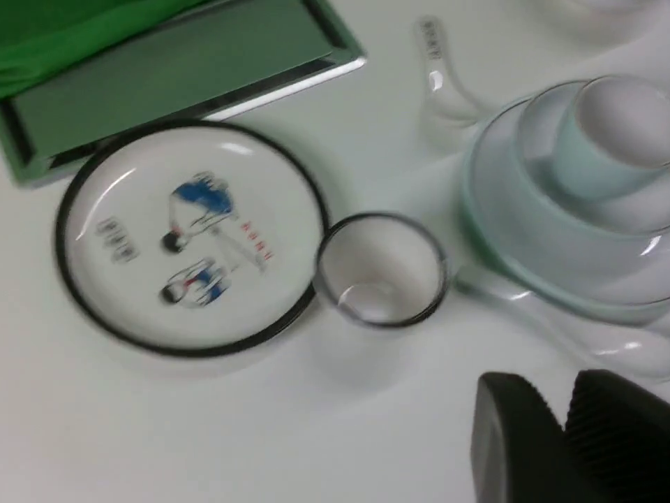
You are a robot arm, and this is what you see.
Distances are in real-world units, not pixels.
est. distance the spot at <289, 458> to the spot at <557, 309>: 21.1 cm
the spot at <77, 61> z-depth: 50.3 cm
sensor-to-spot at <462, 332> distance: 43.7 cm
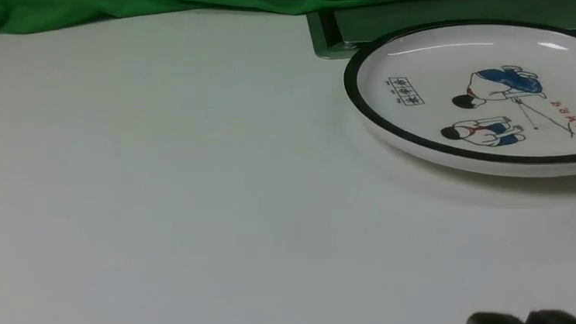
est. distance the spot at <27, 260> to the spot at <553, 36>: 37.2 cm
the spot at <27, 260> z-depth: 33.9 cm
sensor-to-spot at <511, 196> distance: 37.7 cm
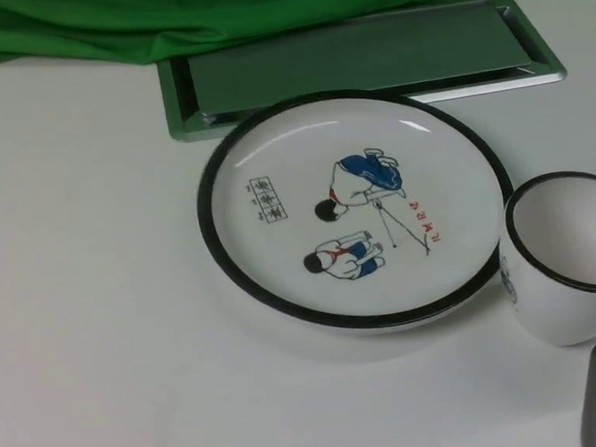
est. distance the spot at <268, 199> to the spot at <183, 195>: 5.5 cm
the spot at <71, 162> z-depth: 47.3 cm
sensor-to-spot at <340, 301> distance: 39.0 cm
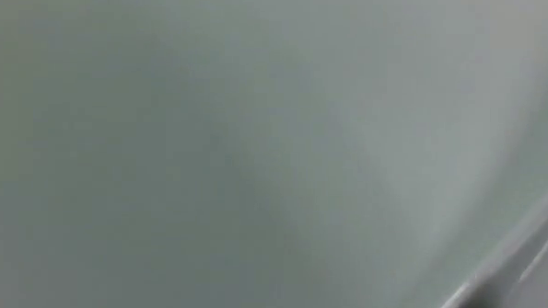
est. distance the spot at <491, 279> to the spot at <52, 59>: 7.2 cm
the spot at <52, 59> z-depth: 11.9 cm
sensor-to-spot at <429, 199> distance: 12.8 cm
